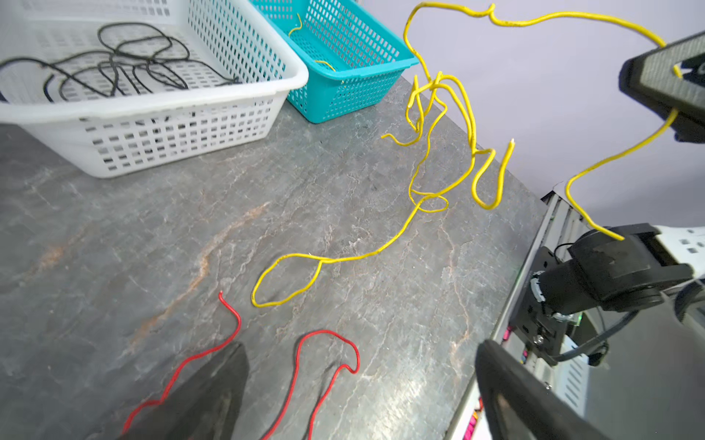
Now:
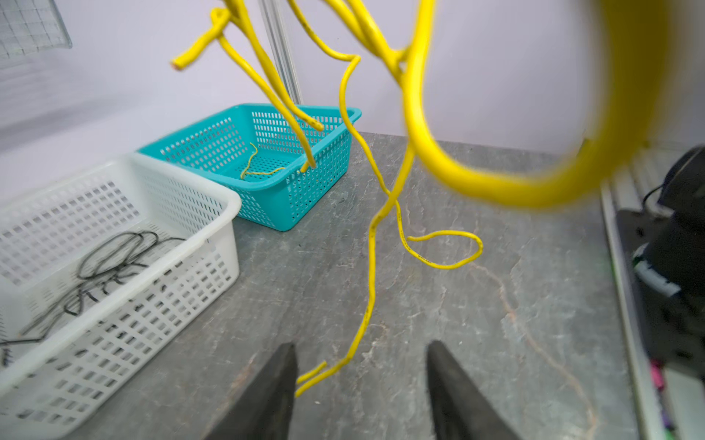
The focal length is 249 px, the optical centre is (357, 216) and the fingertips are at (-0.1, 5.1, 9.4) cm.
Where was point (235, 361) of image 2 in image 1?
[251, 199]
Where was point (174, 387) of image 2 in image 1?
[197, 191]
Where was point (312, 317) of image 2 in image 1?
[318, 200]
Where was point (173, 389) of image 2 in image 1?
[196, 192]
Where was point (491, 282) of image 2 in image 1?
[447, 244]
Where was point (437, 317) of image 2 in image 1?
[405, 246]
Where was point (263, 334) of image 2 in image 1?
[278, 192]
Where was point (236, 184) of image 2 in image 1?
[304, 57]
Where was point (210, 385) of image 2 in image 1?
[228, 204]
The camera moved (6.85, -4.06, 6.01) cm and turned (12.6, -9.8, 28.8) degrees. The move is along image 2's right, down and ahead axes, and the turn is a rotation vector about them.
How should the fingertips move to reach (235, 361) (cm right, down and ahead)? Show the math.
In image 1: (251, 199)
Lens distortion: small
With the camera's turn undone = (251, 199) rotated by (-12.6, 9.8, -28.8) degrees = (313, 293)
Parallax in x = 313 - 235 = 78 px
Pixels from centre = 313 - 357 = -44 px
Depth = (focal length * move right - pixels from centre * move ahead) / parallax = (249 * 6.85 - (-44) * 6.01) / 78 = (1705.65 - (-264.44)) / 78 = 1970.09 / 78 = 25.3 cm
Right of the camera: about -12.4 cm
Down from the camera: about 13.9 cm
From the fingertips = (right, down, depth) - fingertips = (-12.4, 13.9, 25.3) - (-0.1, 5.1, 9.4) = (-12.3, 8.8, 15.9) cm
If I closed now, would that point be between the fingertips? no
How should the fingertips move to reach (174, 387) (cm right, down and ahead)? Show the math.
In image 1: (197, 191)
Lens distortion: small
With the camera's turn undone = (197, 191) rotated by (-12.6, 9.8, -28.8) degrees = (266, 310)
Parallax in x = 266 - 174 = 92 px
Pixels from centre = 266 - 357 = -91 px
Depth = (focal length * move right - pixels from centre * move ahead) / parallax = (249 * 6.85 - (-91) * 6.01) / 92 = (1705.65 - (-546.91)) / 92 = 2252.56 / 92 = 24.5 cm
Right of the camera: about -18.1 cm
Down from the camera: about 15.8 cm
From the fingertips = (right, down, depth) - fingertips = (-18.1, 15.8, 24.5) - (-0.1, 5.1, 9.4) = (-18.0, 10.7, 15.1) cm
If I closed now, would that point be between the fingertips? no
